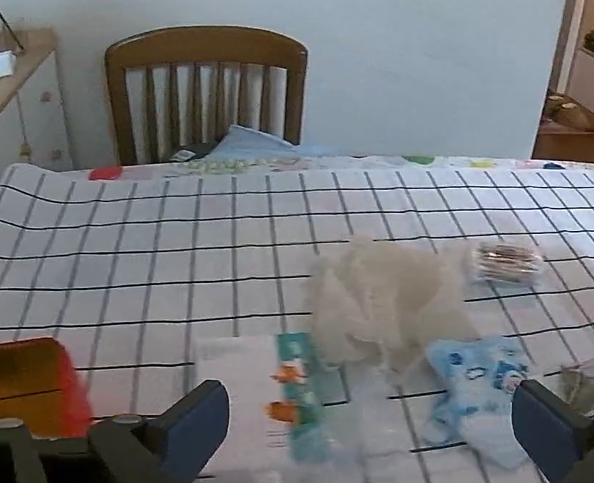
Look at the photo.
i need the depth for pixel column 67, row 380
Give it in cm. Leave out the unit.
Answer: 30.5
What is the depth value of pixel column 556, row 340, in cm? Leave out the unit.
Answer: 41.2
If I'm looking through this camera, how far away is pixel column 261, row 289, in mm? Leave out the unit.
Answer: 464
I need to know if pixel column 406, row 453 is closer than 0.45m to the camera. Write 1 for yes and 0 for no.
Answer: 1
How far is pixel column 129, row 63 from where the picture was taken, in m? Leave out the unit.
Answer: 1.106
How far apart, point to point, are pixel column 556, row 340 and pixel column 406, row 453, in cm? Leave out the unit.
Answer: 17.8
